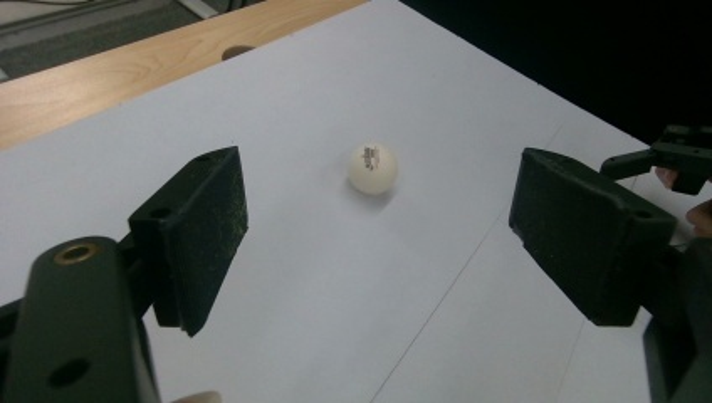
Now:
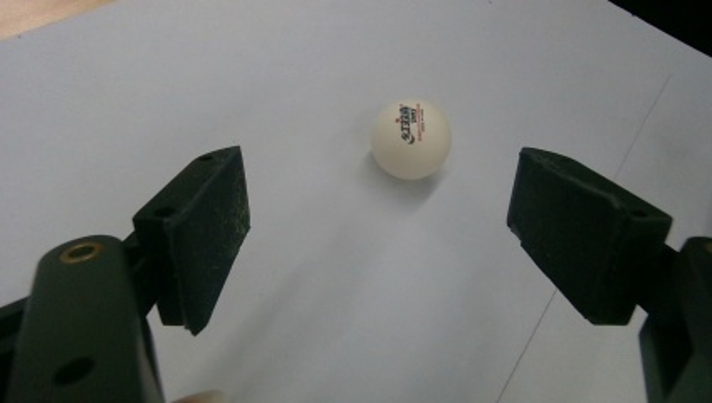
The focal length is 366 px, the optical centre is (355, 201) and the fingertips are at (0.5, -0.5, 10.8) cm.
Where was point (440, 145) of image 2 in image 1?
[391, 169]
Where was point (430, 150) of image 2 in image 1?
[384, 174]
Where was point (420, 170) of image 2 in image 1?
[379, 187]
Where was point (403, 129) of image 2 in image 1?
[366, 161]
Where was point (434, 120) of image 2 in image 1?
[385, 155]
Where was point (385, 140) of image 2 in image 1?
[356, 168]
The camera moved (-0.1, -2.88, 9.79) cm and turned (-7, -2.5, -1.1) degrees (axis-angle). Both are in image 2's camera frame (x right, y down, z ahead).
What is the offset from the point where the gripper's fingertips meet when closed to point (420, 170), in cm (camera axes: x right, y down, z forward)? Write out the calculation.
Same point in image 1: (379, 187)
Lens distortion: small
With the camera's turn undone = (379, 187) rotated by (7, 2.5, 1.1) degrees = (396, 142)
Parallax in y = 142 - 170 = -28 px
Pixels from centre = 142 - 201 = -59 px
Depth = (focal length * move down - pixels from centre * move ahead) / parallax = (366 * (-2.88) - (-59) * 9.79) / (-28) = (-1054.08 - (-577.61)) / (-28) = -476.47 / (-28) = 17.0 cm
Right of the camera = (x - centre x) * depth / focal length = (420 - 355) * 17.0 / 366 = 3.0 cm
Down from the camera = (y - centre y) * depth / focal length = (170 - 201) * 17.0 / 366 = -1.4 cm
From the fingertips = (right, down, depth) - fingertips = (3.0, -1.4, 17.0) - (0.5, -0.5, 10.8) = (2.5, -0.9, 6.2) cm
Would the fingertips close on that exact spot? no
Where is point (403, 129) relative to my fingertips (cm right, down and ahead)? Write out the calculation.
Same point in image 1: (366, 161)
Lens distortion: small
With the camera's turn undone = (366, 161) rotated by (7, 2.5, 1.1) degrees = (384, 115)
Parallax in x = 384 - 403 = -19 px
Pixels from centre = 384 - 355 = 29 px
Depth = (focal length * move right - pixels from centre * move ahead) / parallax = (366 * (-0.1) - 29 * 9.79) / (-19) = (-36.6 - 283.91) / (-19) = -320.51 / (-19) = 16.9 cm
Right of the camera = (x - centre x) * depth / focal length = (403 - 355) * 16.9 / 366 = 2.2 cm
Down from the camera = (y - centre y) * depth / focal length = (129 - 201) * 16.9 / 366 = -3.3 cm
From the fingertips = (right, down, depth) - fingertips = (2.2, -3.3, 16.9) - (0.5, -0.5, 10.8) = (1.7, -2.8, 6.1) cm
Would the fingertips close on that exact spot? no
